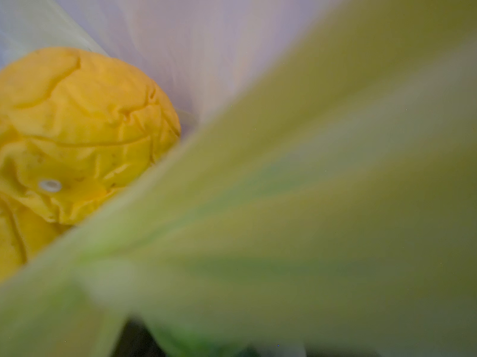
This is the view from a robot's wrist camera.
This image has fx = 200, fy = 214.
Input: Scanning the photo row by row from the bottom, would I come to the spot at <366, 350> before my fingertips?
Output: Yes.
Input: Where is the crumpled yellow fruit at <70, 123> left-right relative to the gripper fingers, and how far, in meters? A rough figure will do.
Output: About 0.05 m left, I think.
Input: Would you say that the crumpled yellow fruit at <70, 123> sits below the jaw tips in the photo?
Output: No.
